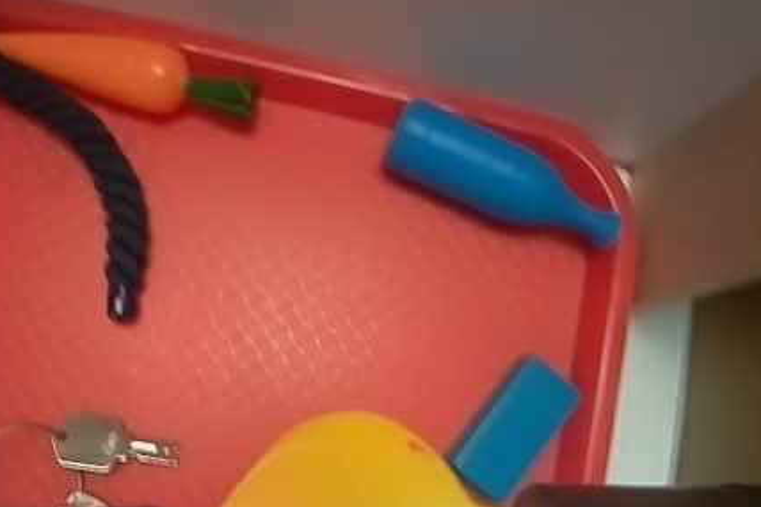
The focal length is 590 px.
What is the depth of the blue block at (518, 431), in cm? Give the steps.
Actual size ~ 3.2 cm
Edge pixels: (486, 408), (543, 450)
Size in pixels = sqrt((543 - 486)**2 + (450 - 408)**2) = 71 px
Distance = focal length * actual size / size in pixels = 590 * 3.2 / 71 = 26.6 cm
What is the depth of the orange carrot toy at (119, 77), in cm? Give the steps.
Actual size ~ 2.7 cm
Edge pixels: (114, 101), (128, 38)
Size in pixels = sqrt((128 - 114)**2 + (101 - 38)**2) = 65 px
Distance = focal length * actual size / size in pixels = 590 * 2.7 / 65 = 24.5 cm
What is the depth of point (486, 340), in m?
0.272
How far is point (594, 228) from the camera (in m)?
0.266
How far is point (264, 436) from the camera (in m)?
0.256
